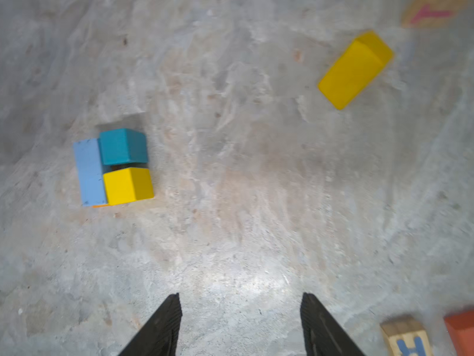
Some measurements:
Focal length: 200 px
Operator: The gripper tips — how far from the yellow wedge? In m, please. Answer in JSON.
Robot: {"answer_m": 0.174}
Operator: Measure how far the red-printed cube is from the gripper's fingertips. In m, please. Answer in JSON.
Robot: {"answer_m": 0.228}
